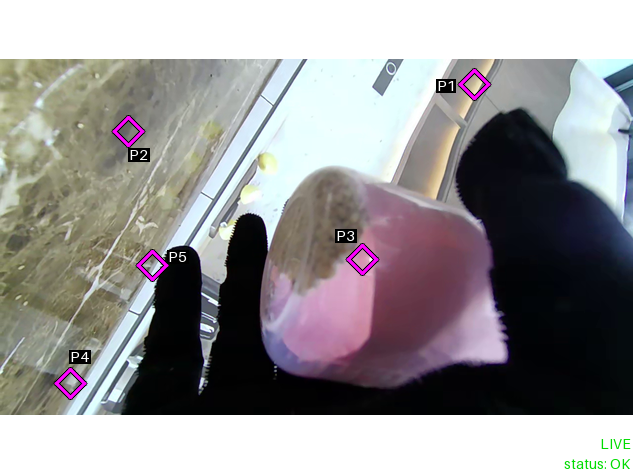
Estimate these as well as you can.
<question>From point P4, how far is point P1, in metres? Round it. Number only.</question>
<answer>1.09</answer>
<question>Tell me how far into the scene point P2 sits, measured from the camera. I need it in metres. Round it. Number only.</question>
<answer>0.17</answer>
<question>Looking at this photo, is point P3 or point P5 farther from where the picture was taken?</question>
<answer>point P5</answer>
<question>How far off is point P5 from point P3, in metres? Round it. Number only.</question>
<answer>0.42</answer>
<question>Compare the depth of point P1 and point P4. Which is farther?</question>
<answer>point P1</answer>
